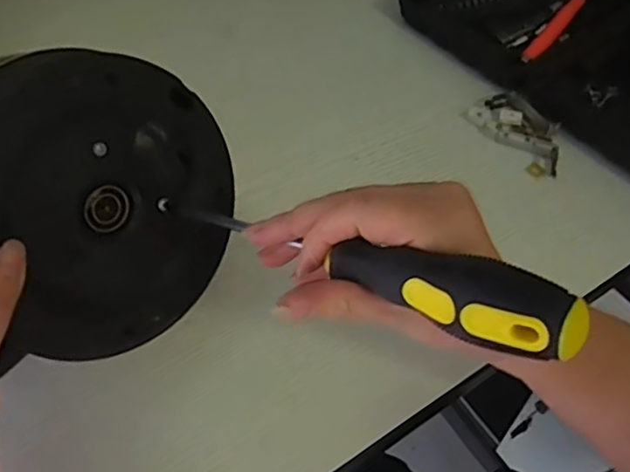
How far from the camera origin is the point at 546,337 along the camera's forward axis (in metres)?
0.19

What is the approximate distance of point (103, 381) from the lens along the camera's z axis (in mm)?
381

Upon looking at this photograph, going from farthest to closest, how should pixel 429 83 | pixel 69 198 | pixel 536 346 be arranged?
pixel 429 83
pixel 69 198
pixel 536 346

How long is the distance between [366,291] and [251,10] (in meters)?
0.47

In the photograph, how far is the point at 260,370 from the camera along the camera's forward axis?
0.39 meters

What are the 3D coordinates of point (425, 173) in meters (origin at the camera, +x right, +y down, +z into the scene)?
(0.093, -0.053, 0.492)

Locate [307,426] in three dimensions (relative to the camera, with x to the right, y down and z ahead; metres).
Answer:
(-0.004, 0.113, 0.364)

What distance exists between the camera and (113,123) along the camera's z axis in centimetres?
30.9

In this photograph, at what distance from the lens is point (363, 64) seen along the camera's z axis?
0.56 meters

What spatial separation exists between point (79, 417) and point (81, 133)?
17.1 cm

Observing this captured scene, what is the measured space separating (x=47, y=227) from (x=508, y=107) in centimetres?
39.4

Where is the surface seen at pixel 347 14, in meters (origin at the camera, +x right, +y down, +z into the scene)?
(0.035, -0.232, 0.620)

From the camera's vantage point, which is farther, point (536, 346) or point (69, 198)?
point (69, 198)

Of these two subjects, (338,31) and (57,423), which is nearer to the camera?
(57,423)

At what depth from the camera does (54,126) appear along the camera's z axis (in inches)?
11.28

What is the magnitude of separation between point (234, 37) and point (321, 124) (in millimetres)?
151

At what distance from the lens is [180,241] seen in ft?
1.13

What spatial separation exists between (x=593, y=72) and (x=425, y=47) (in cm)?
16.4

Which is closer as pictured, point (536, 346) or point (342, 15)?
point (536, 346)

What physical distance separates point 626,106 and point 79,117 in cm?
45.6

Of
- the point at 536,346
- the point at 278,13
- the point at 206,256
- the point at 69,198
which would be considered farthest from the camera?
the point at 278,13

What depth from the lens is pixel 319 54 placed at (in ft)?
1.88

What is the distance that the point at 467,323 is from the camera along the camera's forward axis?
206mm
